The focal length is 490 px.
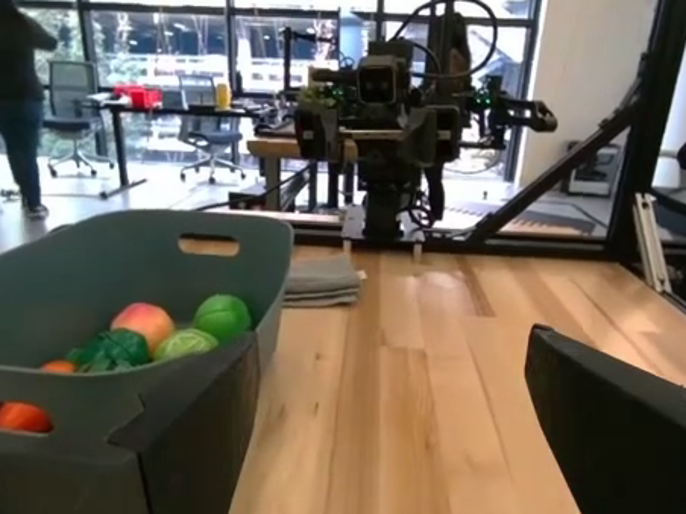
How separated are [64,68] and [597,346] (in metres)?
4.423

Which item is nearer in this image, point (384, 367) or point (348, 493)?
point (348, 493)

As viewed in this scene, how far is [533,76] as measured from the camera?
12.083 ft

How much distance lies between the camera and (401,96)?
578 mm

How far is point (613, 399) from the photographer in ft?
0.246

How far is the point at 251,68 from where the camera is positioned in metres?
3.766

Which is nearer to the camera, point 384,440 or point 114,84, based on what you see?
point 384,440

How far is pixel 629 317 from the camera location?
1.877 feet

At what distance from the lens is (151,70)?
3825 mm

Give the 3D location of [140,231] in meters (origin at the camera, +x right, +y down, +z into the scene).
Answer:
(-0.195, -0.025, 0.472)

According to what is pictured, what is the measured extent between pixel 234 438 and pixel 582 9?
422.2cm

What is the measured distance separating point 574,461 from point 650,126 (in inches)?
29.69

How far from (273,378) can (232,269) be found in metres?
0.121

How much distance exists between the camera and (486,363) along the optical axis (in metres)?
0.462

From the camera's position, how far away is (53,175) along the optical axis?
406.6 centimetres

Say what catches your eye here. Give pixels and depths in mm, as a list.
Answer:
- green ball [222, 314]: 445 mm

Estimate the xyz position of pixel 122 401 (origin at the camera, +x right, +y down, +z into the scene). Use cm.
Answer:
(-10.5, 6.8, 23.1)

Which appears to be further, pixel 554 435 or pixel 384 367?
pixel 384 367
